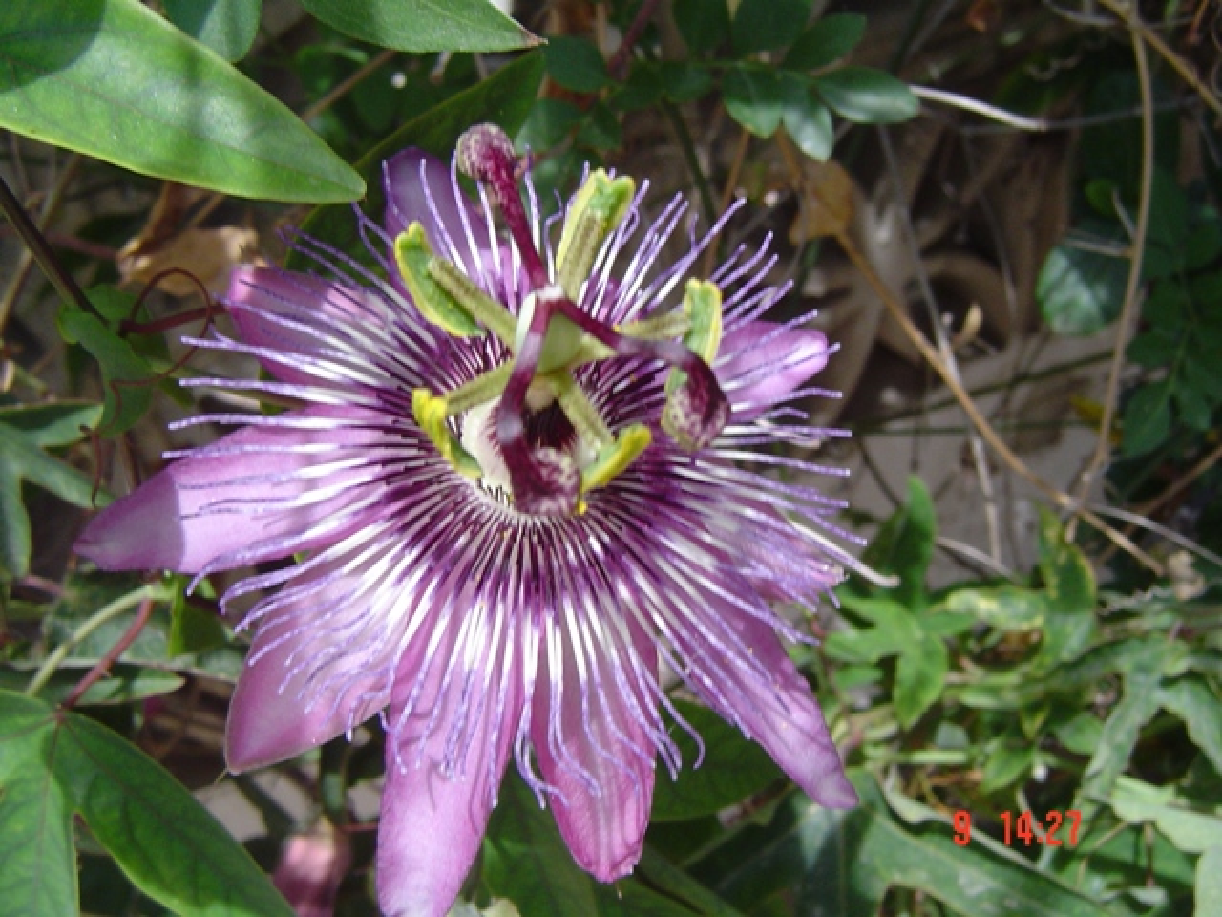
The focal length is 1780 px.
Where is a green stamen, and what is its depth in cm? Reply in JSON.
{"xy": [590, 226], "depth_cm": 21.1}
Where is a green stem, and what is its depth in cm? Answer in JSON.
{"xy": [88, 629], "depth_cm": 23.2}
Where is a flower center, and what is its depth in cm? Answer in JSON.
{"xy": [548, 346], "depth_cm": 21.0}
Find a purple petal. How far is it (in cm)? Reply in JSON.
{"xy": [226, 501], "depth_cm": 19.9}
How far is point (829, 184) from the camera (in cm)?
30.5
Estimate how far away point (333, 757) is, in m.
0.248
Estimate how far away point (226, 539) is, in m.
0.200
